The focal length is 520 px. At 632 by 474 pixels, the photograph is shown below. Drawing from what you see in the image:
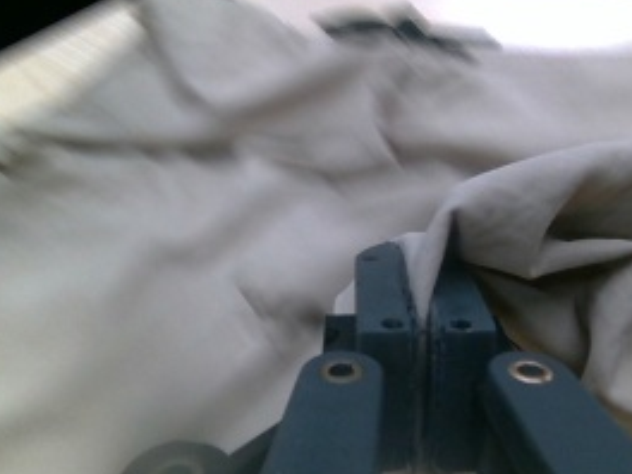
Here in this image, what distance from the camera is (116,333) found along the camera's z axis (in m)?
0.252

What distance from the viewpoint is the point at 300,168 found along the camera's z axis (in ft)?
1.015

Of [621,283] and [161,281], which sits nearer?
[621,283]

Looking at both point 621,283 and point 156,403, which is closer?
point 621,283

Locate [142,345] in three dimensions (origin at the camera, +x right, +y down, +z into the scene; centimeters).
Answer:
(-8.0, 5.1, 24.5)

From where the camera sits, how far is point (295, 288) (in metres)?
0.242

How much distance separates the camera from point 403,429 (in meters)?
0.082

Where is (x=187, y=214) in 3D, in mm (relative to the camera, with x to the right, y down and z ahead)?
(-70, -12, 293)

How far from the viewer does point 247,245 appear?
0.275 metres

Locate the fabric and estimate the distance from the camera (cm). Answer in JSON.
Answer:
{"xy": [592, 209], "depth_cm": 14.3}

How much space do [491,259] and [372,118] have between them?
215mm

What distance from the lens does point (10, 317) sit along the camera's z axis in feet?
0.873

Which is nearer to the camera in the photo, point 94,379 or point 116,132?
point 94,379

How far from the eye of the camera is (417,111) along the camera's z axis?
1.049ft

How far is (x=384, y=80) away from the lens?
342 millimetres

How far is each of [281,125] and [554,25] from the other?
8.88 inches

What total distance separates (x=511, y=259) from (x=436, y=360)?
5.1 centimetres

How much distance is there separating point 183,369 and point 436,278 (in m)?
0.164
